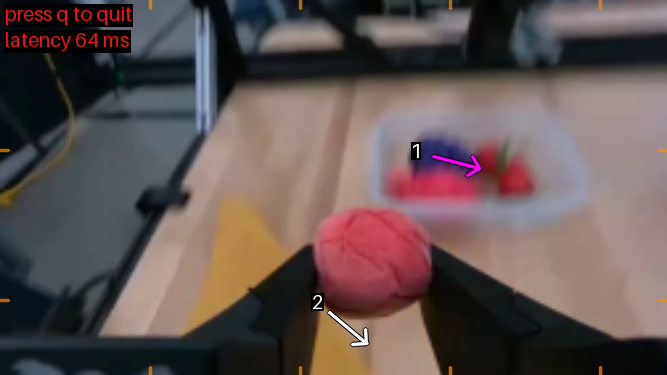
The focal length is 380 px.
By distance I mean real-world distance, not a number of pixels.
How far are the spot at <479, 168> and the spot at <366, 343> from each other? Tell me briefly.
I get 20.0 cm.

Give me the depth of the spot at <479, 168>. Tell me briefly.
Roughly 36.6 cm.

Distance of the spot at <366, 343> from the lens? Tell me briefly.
The depth is 27.8 cm.

